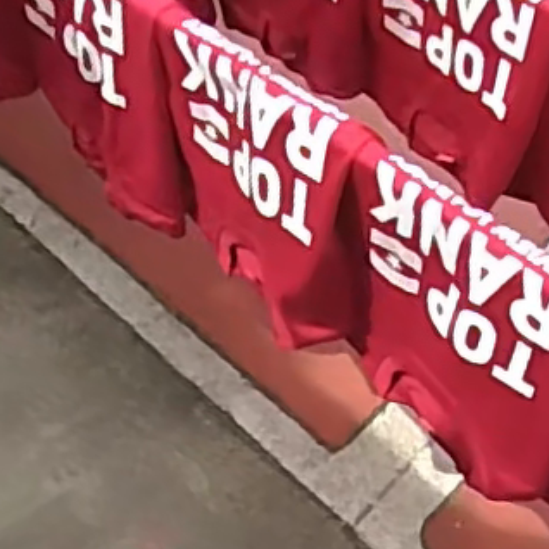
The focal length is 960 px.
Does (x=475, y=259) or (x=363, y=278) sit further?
(x=363, y=278)

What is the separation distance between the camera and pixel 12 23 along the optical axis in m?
1.41

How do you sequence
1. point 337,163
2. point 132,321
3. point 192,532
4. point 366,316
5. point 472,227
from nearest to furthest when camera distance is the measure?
1. point 472,227
2. point 337,163
3. point 366,316
4. point 192,532
5. point 132,321

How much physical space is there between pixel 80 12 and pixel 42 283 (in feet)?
2.07

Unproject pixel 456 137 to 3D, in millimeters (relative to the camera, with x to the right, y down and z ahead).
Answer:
(241, -181, 1270)

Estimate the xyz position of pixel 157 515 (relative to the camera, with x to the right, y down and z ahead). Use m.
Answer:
(-0.174, 0.362, 1.452)

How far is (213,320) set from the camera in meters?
1.63

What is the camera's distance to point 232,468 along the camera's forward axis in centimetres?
147.6

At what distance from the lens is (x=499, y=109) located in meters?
1.15

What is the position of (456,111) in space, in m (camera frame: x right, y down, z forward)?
(0.236, -0.211, 1.246)

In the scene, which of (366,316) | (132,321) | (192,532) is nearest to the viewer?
(366,316)

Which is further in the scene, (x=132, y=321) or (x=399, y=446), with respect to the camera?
(x=132, y=321)

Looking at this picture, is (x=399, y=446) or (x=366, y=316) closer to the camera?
(x=366, y=316)

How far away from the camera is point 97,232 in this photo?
69.03 inches

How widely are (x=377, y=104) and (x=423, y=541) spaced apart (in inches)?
25.59

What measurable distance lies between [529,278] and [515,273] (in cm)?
1.7

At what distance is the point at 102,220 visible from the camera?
5.816 feet

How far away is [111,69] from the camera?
1.22 m

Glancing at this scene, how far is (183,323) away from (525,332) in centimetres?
86.5

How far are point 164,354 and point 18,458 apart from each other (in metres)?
0.28

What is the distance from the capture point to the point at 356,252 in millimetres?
1019

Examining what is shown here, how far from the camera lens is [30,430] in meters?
1.55

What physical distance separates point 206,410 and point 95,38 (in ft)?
1.99
